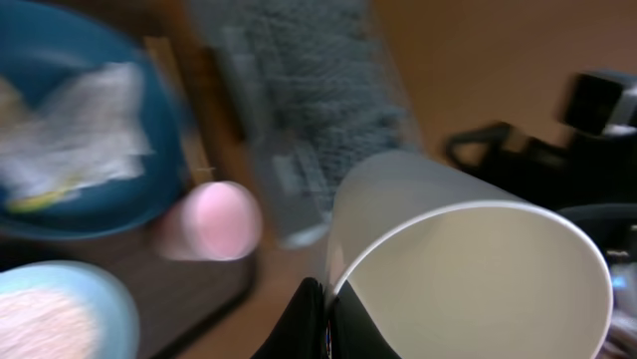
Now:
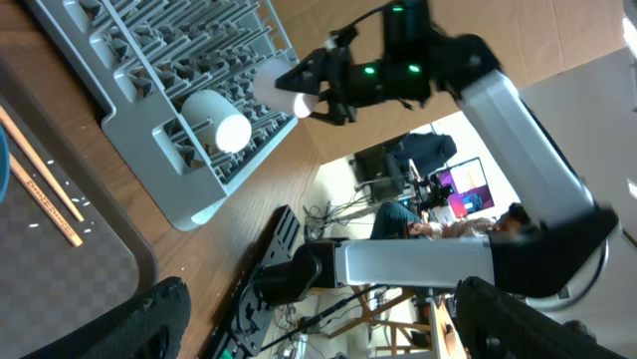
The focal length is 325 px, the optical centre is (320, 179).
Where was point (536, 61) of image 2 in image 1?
out of view
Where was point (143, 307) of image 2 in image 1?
on the gripper
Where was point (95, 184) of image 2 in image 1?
hidden
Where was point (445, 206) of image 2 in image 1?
hidden
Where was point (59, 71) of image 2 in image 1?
[224, 104]
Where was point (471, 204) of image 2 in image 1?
hidden
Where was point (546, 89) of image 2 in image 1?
out of view
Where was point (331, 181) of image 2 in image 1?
hidden
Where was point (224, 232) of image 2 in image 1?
[317, 260]
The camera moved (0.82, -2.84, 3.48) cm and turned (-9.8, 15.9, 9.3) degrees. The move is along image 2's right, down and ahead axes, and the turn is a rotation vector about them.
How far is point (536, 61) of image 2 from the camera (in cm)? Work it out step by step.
In image 1: out of view, so can't triangulate
Depth: about 76.1 cm
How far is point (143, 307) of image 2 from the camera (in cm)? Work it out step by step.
In image 1: it moves with the camera, so can't triangulate
Depth: about 7.5 cm
